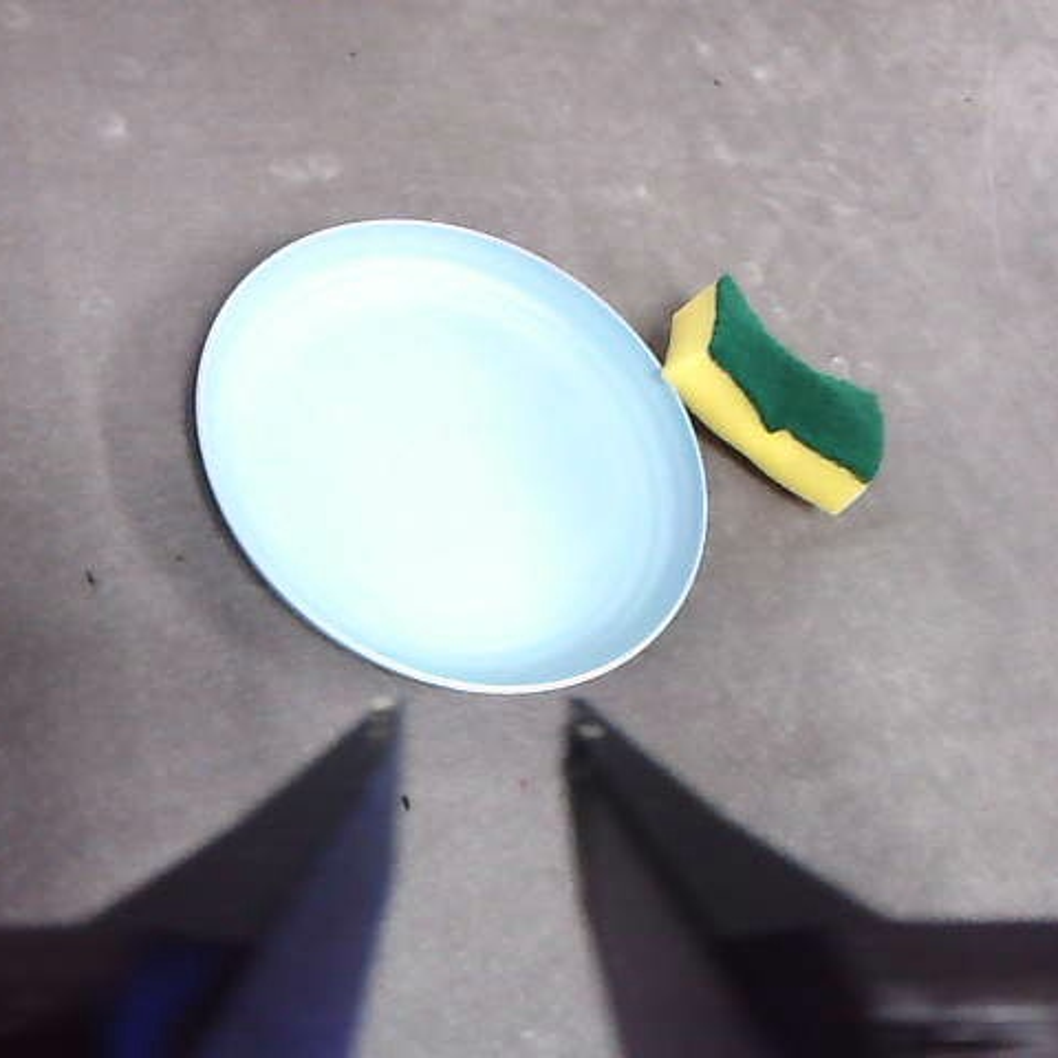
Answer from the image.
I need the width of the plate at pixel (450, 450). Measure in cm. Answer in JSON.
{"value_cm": 20.0}
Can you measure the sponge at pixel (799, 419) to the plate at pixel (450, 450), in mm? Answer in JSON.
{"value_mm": 157}
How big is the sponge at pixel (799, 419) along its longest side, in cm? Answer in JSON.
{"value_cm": 11.3}
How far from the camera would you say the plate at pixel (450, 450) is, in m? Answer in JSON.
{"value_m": 0.396}
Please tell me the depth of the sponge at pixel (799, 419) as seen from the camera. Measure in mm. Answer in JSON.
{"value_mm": 438}
